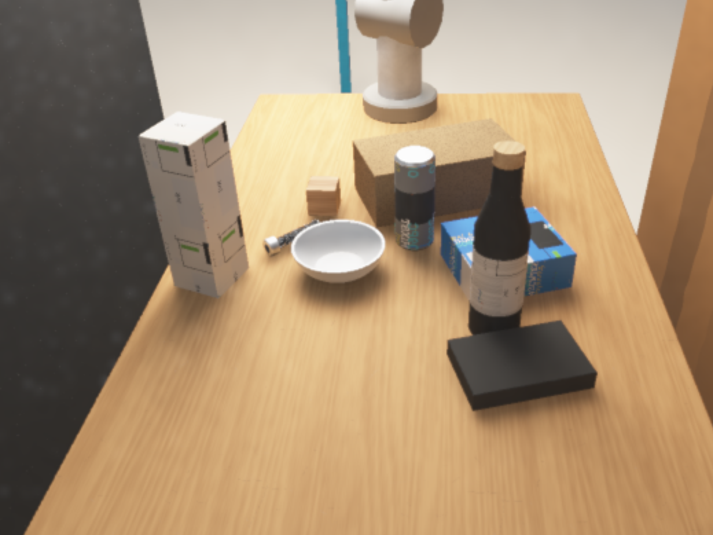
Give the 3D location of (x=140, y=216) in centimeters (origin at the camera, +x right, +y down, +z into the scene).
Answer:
(-42.6, -10.0, 141.1)

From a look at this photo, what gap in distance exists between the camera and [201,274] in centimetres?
89.3

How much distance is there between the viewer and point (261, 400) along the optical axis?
0.758m

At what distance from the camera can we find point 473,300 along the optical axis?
801 mm

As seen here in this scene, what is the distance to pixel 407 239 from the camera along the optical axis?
961 millimetres

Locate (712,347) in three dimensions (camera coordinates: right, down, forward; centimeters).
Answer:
(56.6, 12.7, 113.7)

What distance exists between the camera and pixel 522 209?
0.733 meters

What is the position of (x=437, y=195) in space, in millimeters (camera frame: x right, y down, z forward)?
(116, -102, 1021)

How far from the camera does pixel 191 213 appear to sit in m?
0.840

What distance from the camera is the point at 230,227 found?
0.893m

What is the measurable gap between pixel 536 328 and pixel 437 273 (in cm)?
17.4

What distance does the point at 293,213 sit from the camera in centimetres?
106.6

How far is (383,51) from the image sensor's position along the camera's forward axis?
1.269 m

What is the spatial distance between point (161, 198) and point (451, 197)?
41.0cm
